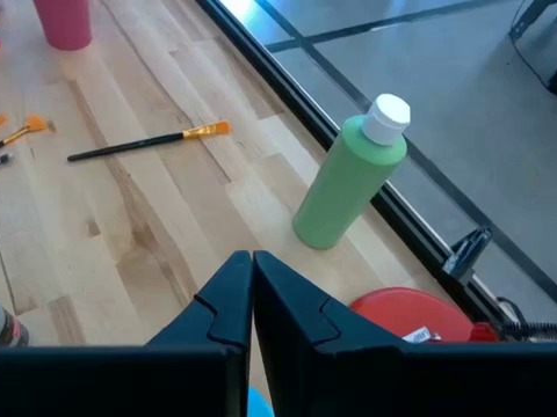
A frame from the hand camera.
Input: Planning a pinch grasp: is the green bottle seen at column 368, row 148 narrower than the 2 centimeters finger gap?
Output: No.
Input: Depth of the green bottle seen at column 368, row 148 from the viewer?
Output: 10.5 inches or so.
